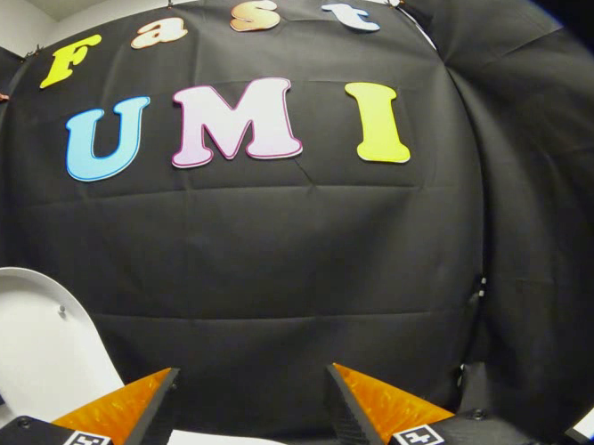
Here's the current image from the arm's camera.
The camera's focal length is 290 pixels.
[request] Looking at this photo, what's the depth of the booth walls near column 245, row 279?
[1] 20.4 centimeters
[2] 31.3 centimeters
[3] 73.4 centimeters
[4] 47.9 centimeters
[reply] 3
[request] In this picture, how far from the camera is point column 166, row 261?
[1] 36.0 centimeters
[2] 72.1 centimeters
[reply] 2
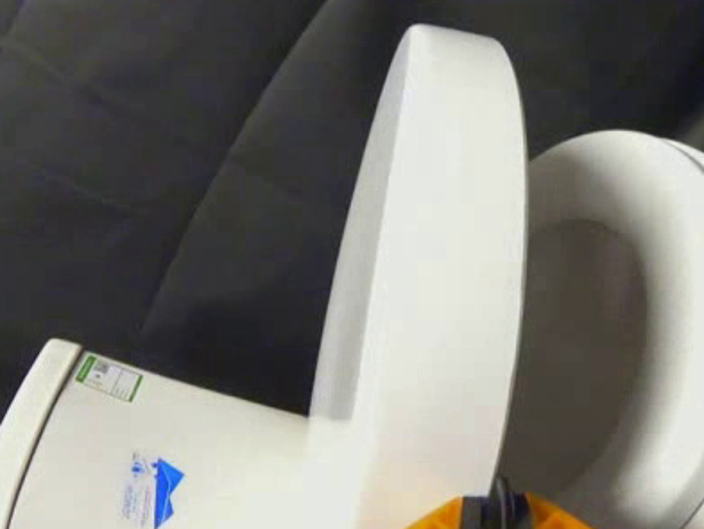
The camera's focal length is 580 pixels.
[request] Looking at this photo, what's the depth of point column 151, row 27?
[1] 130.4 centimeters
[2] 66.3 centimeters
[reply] 2
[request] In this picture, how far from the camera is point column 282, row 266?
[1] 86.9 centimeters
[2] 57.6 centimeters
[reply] 1
